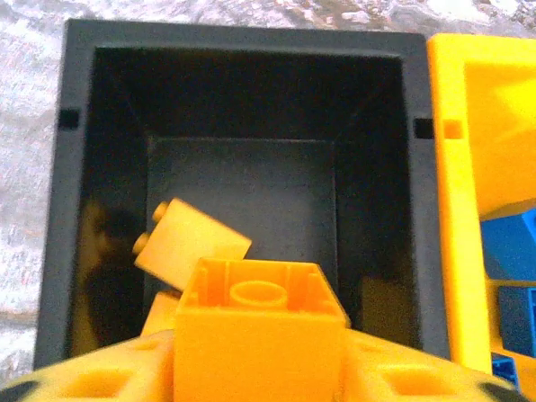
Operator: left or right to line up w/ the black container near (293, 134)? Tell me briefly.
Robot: Easy: right.
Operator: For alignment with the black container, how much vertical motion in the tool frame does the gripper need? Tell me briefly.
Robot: 31 millimeters up relative to the gripper axis.
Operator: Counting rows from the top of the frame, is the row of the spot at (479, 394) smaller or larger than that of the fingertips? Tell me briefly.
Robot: The row number is larger for the spot at (479, 394).
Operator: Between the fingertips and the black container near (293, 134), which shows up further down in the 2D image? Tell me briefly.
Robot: The fingertips are further down in the 2D image.
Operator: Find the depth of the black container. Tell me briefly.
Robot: About 182 millimeters.
